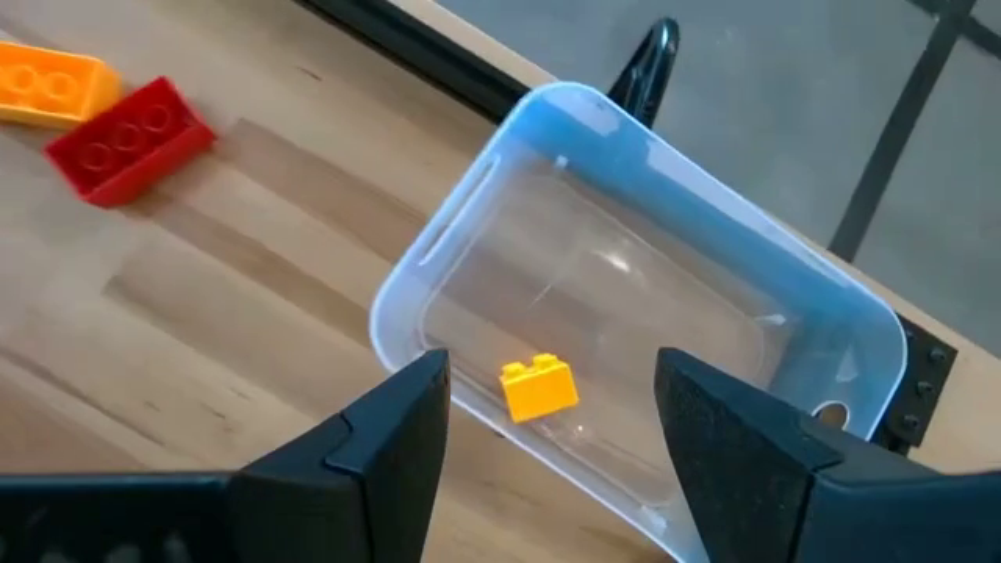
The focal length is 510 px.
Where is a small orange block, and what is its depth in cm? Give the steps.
Pixel: (540, 390)
Edges: (506, 395), (572, 376)
Size in pixels = sqrt((572 - 506)^2 + (395 - 376)^2) = 69 px
True size: about 3.2 cm
Depth = focal length * true size / size in pixels = 510 * 3.2 / 69 = 23.7 cm
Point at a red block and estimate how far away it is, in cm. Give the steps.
Pixel: (147, 135)
Edges: (72, 185), (187, 104)
Size in pixels = sqrt((187 - 72)^2 + (185 - 104)^2) = 141 px
True size: about 6.4 cm
Depth = focal length * true size / size in pixels = 510 * 6.4 / 141 = 23.1 cm
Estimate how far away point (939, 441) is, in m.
0.305
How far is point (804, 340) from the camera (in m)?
0.286
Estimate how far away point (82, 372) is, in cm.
24.7
